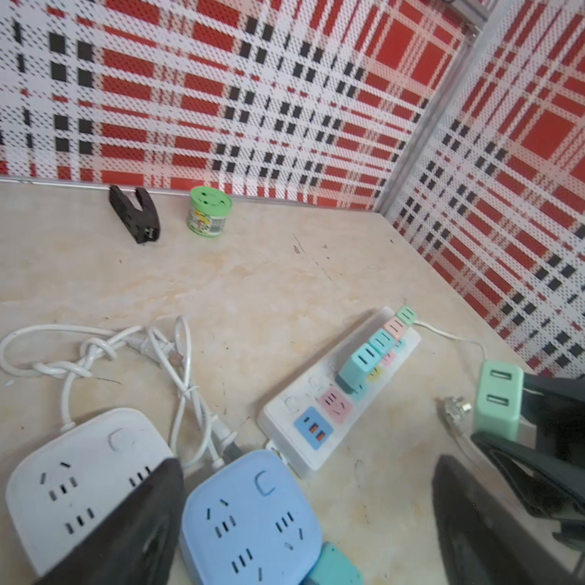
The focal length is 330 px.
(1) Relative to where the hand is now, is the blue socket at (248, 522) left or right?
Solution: Left.
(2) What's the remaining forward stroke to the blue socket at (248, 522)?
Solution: 9.6 centimetres.
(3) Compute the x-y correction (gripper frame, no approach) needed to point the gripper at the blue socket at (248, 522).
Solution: 4.6 centimetres left, then 18.6 centimetres down.
